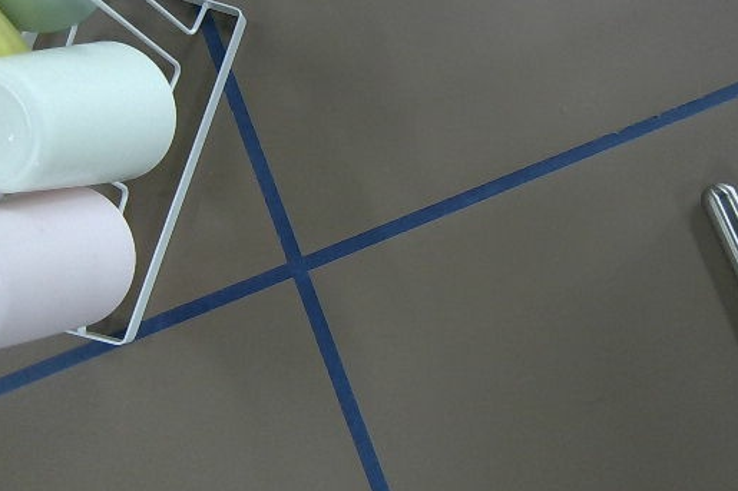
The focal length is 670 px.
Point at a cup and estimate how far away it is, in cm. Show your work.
Pixel: (79, 116)
Endpoints: (70, 46), (84, 184)
Size in pixels = sqrt((84 - 70)**2 + (184 - 46)**2) = 139 px
Real size ~ 6.7 cm
Distance = focal length * real size / size in pixels = 670 * 6.7 / 139 = 32.3 cm
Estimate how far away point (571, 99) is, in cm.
46.6
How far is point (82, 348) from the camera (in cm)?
41.5
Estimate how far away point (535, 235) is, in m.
0.45
